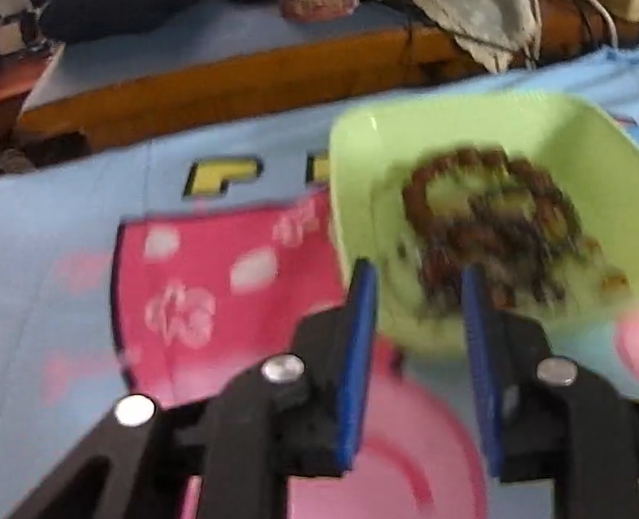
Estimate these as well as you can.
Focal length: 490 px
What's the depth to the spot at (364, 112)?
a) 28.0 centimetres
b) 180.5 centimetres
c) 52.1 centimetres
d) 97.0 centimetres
a
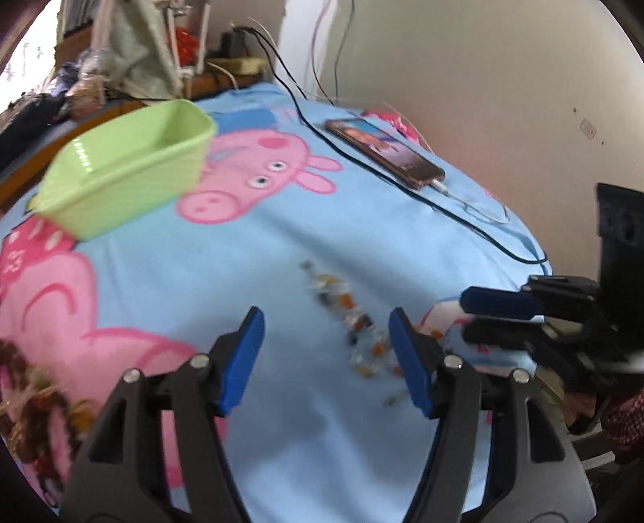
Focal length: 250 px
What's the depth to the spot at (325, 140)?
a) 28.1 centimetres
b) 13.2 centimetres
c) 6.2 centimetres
a
